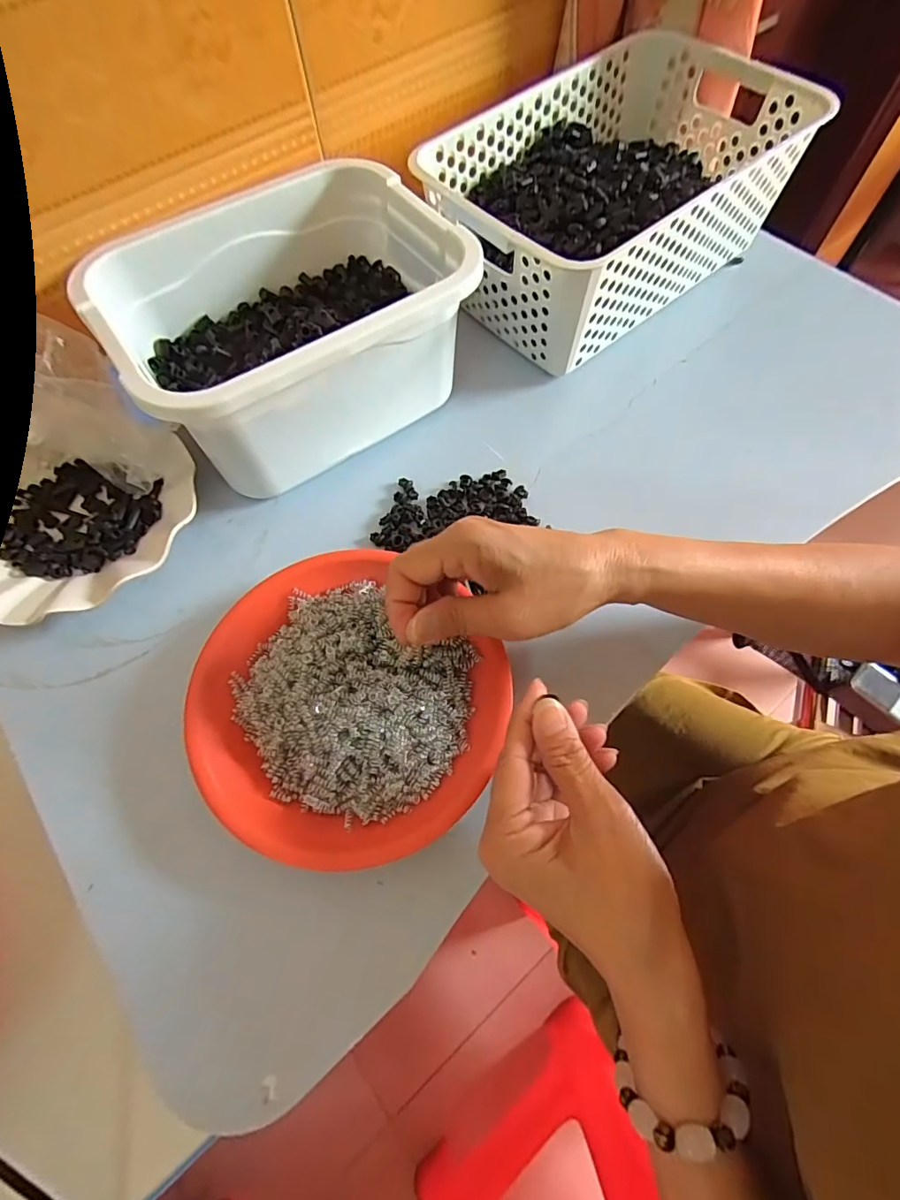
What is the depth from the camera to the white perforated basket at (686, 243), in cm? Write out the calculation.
Opposite edges: (464, 302), (840, 105)
Actual size across the view ≈ 38.6 cm
Size in the image = √((840 - 464)² + (302 - 105)²) = 424 px
Focal length ≈ 500 px
Depth = focal length × actual size / size in the image = 500 × 38.6 / 424 = 45.5 cm
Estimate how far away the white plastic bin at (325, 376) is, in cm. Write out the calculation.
Opposite edges: (137, 403), (464, 228)
Actual size across the view ≈ 29.5 cm
Size in the image = √((464 - 137)² + (403 - 228)²) = 371 px
Depth = focal length × actual size / size in the image = 500 × 29.5 / 371 = 39.8 cm
